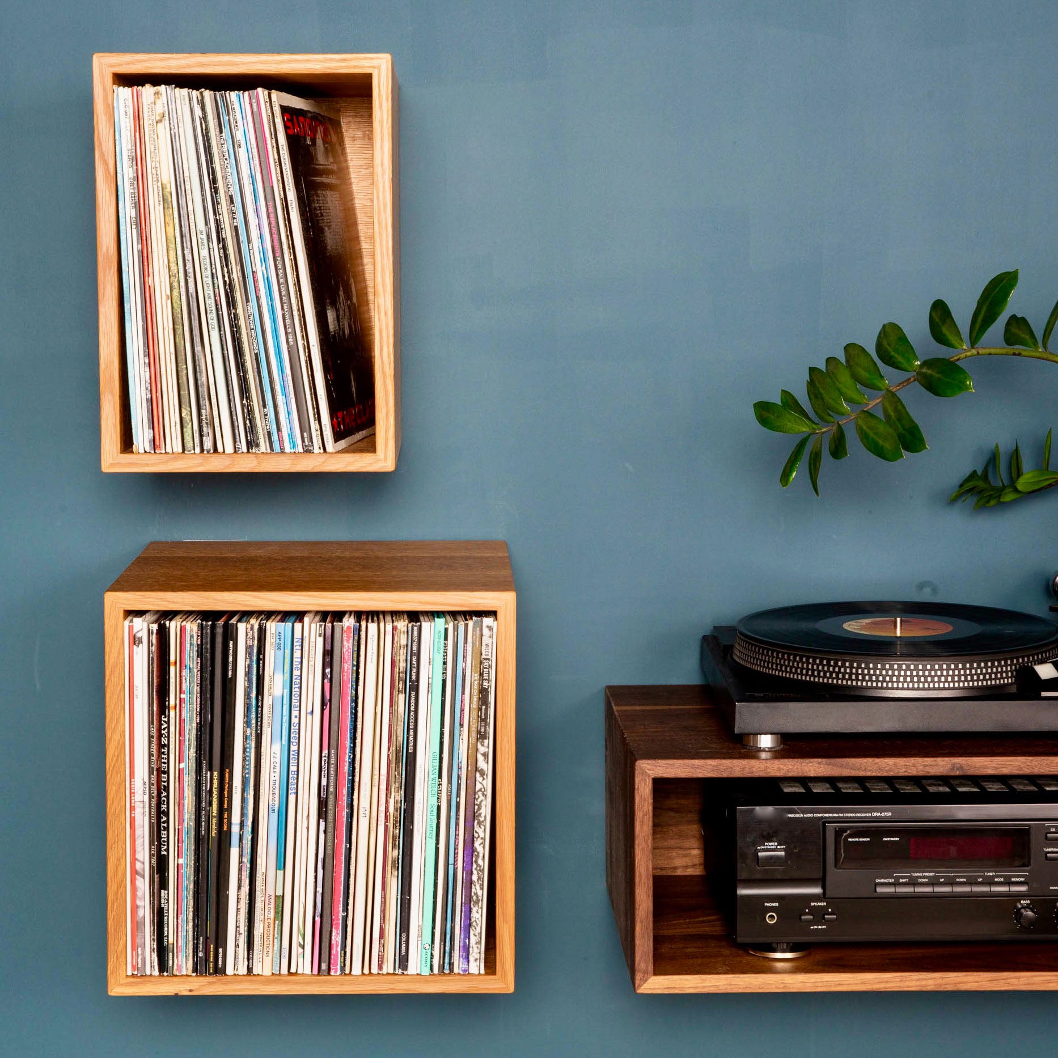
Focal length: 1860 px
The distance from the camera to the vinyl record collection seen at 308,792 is 5 ft.
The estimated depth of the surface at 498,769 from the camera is 5 ft.
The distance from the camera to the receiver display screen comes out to 5 ft.
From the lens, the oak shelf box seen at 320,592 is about 5 ft away.
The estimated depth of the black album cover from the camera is 5 ft.
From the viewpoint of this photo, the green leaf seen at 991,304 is 5 ft away.
